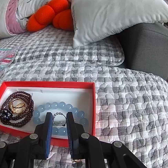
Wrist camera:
Input: What is the distance between the camera and the orange knot cushion at (52, 14) (millimeters)?
Output: 522 millimeters
Input: I want the one farther from the camera, pixel (85, 123) or pixel (85, 5).
Output: pixel (85, 5)
Input: How far back from the lens is pixel (104, 13) (millimeters)?
Output: 275 millimeters
Input: So how far away from us is pixel (90, 93) in this picture (millimeters)?
Output: 171 millimeters
Input: How far from the camera would you say pixel (56, 93) is (millimeters)?
Output: 177 millimeters
